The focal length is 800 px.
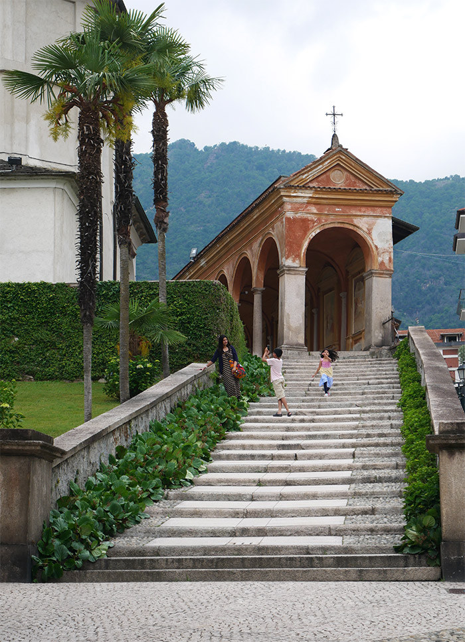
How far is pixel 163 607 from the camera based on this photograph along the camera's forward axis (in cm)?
652

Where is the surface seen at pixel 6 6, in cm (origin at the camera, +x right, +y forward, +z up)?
(-750, 2664, 1042)

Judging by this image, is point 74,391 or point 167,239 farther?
point 167,239

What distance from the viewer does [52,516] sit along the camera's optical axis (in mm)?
8500

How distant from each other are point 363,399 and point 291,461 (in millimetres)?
4462

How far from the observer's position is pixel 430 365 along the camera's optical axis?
13.9 metres

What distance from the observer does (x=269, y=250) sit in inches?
1137

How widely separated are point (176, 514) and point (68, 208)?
16.6 m

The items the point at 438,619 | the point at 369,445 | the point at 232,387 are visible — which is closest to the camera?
the point at 438,619

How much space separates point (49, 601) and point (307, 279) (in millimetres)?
28440

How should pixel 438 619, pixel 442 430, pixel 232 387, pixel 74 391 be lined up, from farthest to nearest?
pixel 74 391 → pixel 232 387 → pixel 442 430 → pixel 438 619

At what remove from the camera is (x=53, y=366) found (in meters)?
19.9

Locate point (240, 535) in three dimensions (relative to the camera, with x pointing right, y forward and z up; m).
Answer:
(0.08, 8.84, -2.36)

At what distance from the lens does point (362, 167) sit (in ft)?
82.5

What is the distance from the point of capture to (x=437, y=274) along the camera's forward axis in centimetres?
7581

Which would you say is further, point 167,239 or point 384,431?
point 167,239

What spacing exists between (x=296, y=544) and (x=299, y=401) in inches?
325

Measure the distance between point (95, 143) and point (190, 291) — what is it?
20.3ft

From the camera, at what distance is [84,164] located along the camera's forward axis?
46.6 ft

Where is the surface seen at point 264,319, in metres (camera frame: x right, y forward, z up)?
(1.68, 42.75, 0.09)

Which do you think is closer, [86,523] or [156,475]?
[86,523]

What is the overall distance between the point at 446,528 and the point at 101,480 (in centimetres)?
422

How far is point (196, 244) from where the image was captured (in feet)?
210
